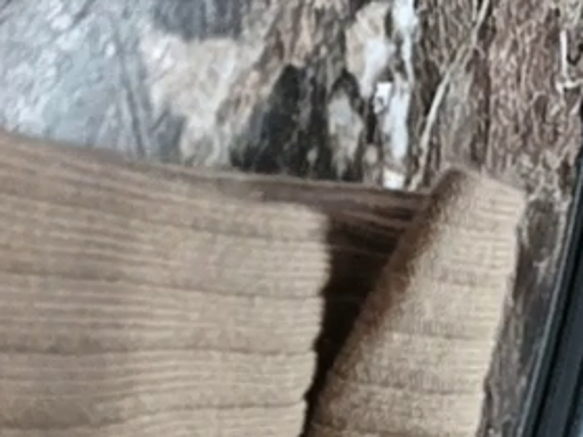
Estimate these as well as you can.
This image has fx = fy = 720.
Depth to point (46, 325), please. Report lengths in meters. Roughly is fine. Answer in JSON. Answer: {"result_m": 0.06}
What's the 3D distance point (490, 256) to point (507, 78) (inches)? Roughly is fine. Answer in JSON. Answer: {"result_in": 3}
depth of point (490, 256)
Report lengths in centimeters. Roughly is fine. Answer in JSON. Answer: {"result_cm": 9}
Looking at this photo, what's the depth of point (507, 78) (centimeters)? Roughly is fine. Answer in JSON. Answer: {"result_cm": 14}
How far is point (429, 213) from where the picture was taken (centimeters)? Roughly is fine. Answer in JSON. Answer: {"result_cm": 9}
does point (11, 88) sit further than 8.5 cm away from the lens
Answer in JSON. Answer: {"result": false}
